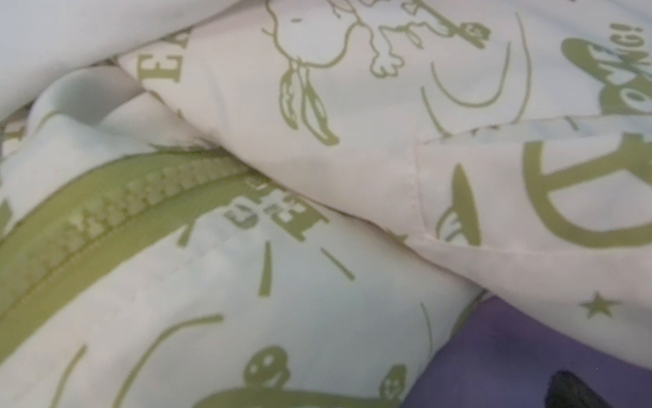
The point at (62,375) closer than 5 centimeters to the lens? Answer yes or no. no
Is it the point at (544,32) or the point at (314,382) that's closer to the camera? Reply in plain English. Comparing the point at (544,32) and the point at (314,382), the smaller distance from the camera belongs to the point at (314,382).
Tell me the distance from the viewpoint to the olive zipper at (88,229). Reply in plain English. The range from the camera to the olive zipper at (88,229) is 7.5 centimeters.
